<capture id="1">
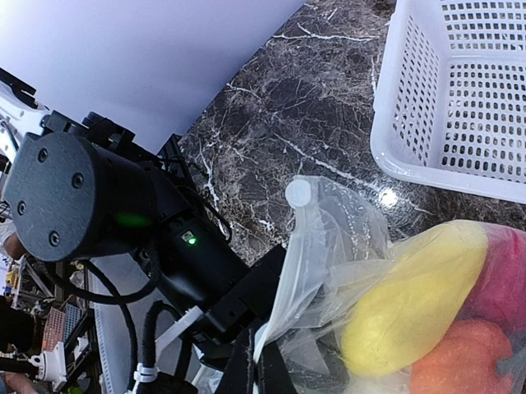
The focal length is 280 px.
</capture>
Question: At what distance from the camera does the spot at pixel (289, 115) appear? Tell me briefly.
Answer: Roughly 44.9 centimeters from the viewpoint.

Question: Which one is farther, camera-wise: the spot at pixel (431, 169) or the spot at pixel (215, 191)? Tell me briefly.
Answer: The spot at pixel (215, 191) is further away.

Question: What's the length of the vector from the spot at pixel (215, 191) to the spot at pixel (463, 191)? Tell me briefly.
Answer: That's roughly 40.4 centimeters.

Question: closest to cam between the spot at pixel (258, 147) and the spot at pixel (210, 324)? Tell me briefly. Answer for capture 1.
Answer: The closer one is the spot at pixel (210, 324).

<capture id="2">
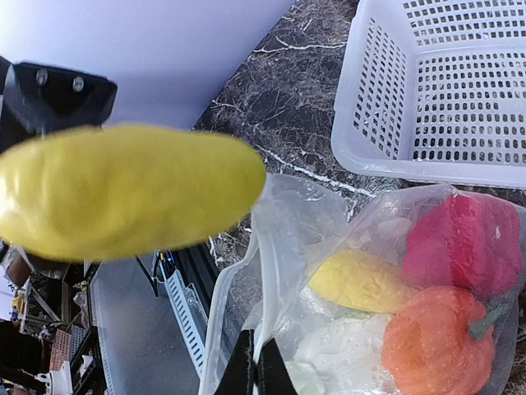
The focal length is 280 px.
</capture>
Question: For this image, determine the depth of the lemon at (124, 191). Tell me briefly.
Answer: Close to 8.2 centimeters.

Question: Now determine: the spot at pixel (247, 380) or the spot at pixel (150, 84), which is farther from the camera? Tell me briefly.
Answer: The spot at pixel (150, 84) is the more distant one.

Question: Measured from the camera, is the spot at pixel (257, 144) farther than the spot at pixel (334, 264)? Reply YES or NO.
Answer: YES

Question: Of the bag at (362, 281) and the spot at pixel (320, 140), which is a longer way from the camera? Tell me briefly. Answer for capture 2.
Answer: I think the spot at pixel (320, 140).

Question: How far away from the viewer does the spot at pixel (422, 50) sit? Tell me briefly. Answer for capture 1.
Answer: Its depth is about 25.5 centimeters.

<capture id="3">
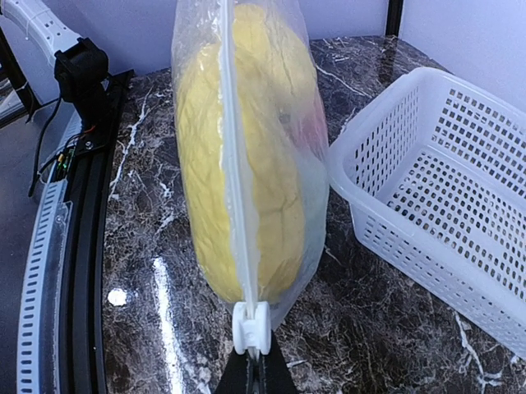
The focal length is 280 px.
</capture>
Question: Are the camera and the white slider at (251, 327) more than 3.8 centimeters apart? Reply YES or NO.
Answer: YES

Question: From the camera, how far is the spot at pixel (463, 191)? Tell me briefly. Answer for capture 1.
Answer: About 15.5 centimeters.

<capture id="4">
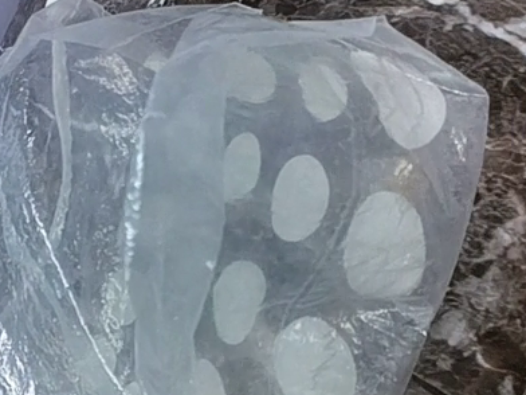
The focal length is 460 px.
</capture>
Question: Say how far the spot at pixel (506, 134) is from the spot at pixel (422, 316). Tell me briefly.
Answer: ~5.9 centimeters

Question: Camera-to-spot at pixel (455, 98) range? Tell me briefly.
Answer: 13.4 centimeters or so.

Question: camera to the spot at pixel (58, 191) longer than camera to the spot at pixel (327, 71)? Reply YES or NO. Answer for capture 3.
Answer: NO

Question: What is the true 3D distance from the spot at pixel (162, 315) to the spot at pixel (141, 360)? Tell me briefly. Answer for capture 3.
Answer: About 4.8 centimeters, straight-line.

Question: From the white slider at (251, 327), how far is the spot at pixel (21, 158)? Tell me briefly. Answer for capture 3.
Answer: ~59.8 centimeters

